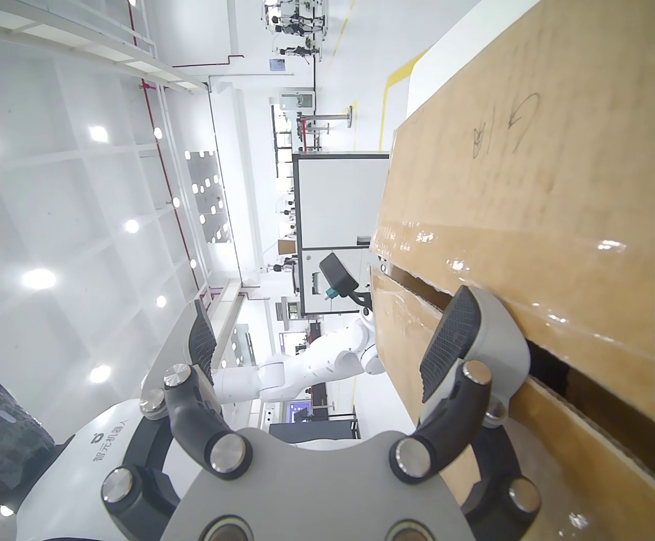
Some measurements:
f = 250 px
point column 420, row 75 z distance from camera - 53.8 centimeters
point column 72, row 513 z distance from camera - 30.4 centimeters
point column 462, row 58 z distance from camera - 37.8 centimeters
point column 473, row 41 z distance from camera - 34.5 centimeters
point column 378, row 164 z distance from camera - 91.3 centimeters
point column 376, row 369 z distance from camera - 46.3 centimeters
point column 462, row 58 → point column 378, row 164 length - 53.8 centimeters
